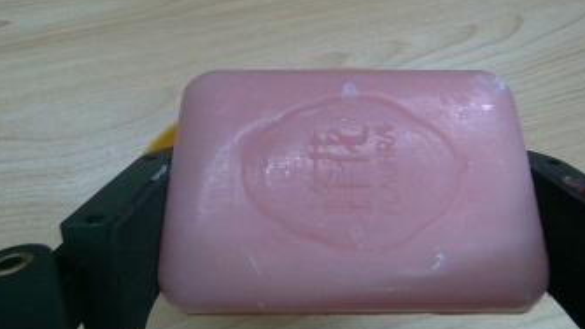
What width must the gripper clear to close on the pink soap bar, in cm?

4.9cm

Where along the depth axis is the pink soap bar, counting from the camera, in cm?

7.6cm

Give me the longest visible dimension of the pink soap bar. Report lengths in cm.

7.6cm

